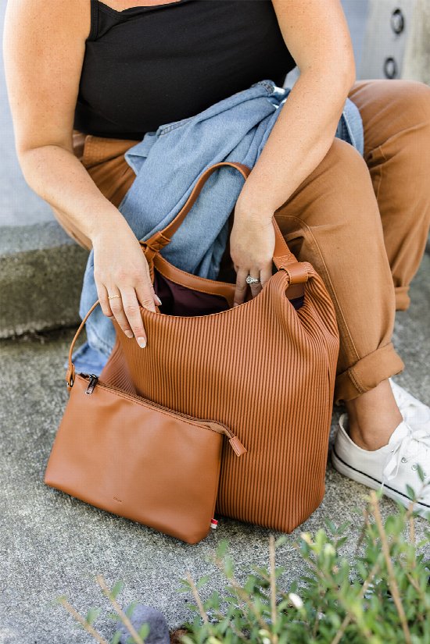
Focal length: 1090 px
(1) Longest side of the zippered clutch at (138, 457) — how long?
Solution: 0.23m
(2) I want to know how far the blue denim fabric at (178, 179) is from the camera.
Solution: 1.56m
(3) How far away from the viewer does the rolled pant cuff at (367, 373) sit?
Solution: 1.54m
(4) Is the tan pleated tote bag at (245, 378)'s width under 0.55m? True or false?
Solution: True
